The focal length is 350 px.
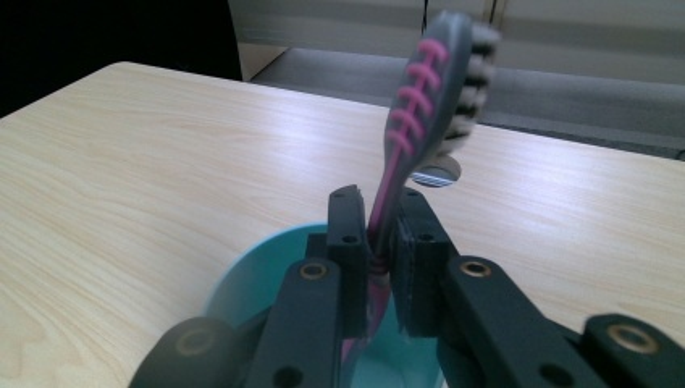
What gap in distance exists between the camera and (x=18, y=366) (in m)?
0.221

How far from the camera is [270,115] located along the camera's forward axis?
16.18 inches

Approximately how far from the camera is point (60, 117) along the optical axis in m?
0.454

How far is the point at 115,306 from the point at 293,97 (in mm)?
291

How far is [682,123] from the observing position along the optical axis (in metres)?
1.300

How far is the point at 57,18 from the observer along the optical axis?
0.949 m

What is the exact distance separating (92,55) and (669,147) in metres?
1.926

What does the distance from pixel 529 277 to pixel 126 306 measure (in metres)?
0.277

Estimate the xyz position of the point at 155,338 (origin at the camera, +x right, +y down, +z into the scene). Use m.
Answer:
(-0.121, 0.094, 0.226)

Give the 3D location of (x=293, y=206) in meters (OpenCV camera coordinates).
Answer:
(-0.042, 0.011, 0.301)

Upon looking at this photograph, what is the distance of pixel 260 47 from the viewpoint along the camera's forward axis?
1.910m

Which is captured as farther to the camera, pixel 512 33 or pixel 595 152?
pixel 512 33

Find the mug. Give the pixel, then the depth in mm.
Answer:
(257,280), 144 mm

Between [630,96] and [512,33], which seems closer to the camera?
[512,33]

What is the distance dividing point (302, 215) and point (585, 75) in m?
1.321

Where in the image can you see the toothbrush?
[419, 97]

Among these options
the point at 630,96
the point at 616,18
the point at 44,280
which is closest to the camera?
the point at 44,280

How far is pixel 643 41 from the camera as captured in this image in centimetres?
107.3

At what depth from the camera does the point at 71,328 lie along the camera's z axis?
0.774 ft
